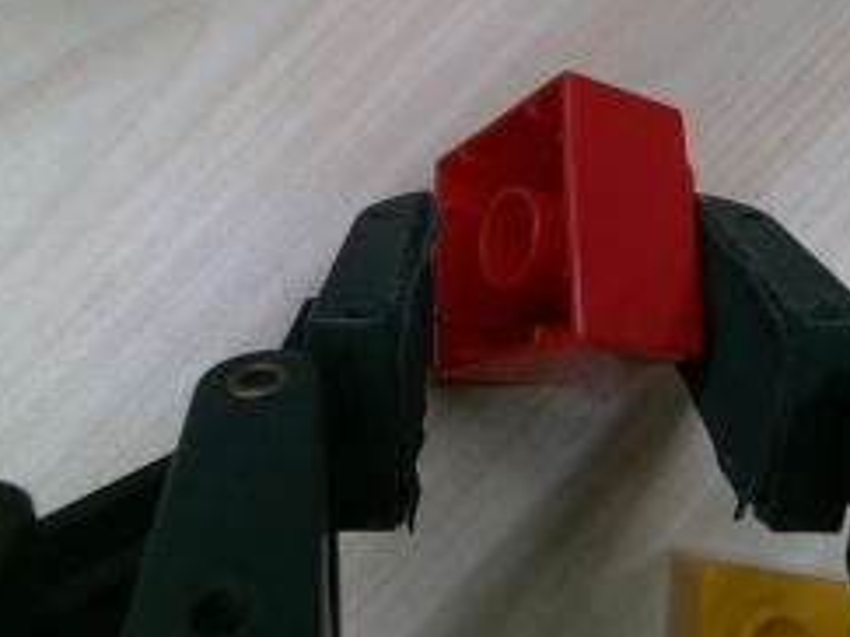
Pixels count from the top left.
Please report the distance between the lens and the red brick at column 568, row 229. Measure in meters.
Approximately 0.079 m

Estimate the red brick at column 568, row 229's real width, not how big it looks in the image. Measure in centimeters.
Approximately 3.1 cm

